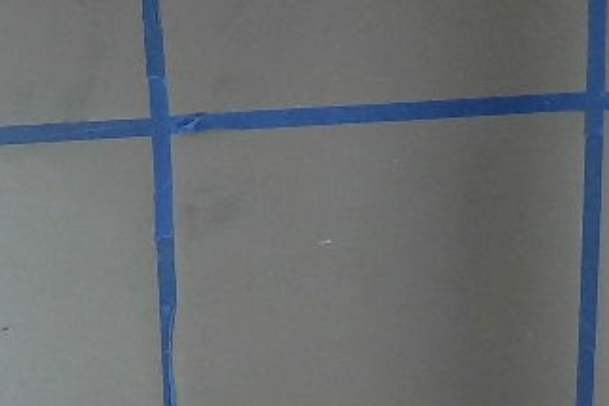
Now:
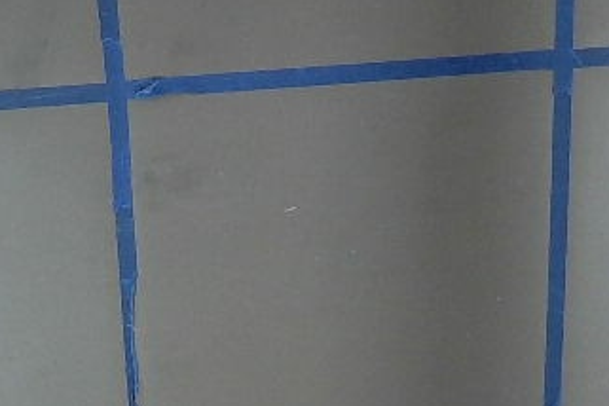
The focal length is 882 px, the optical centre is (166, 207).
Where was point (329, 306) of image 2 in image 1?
[362, 337]
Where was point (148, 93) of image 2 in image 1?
[191, 129]
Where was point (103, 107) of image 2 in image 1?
[147, 140]
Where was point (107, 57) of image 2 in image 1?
[152, 94]
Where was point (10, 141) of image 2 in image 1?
[58, 172]
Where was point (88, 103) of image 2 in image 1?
[133, 137]
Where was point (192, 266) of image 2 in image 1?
[230, 295]
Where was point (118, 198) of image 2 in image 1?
[160, 228]
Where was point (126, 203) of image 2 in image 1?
[167, 233]
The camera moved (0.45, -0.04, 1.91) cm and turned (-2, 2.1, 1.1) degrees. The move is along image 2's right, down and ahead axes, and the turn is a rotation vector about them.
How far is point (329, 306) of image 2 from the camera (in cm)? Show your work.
Match in image 1: (362, 337)
Lens distortion: small
With the camera's turn undone = (362, 337) rotated by (2, -2.1, -1.1) degrees = (330, 301)
Parallax in y = 301 - 306 = -5 px, too small to triangulate
Depth by eye: about 48.6 cm
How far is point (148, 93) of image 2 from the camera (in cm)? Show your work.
Match in image 1: (191, 129)
Lens distortion: small
With the camera's turn undone = (191, 129) rotated by (2, -2.1, -1.1) degrees = (157, 98)
Parallax in x = 157 - 148 = 9 px, too small to triangulate
Depth by eye: about 45.5 cm
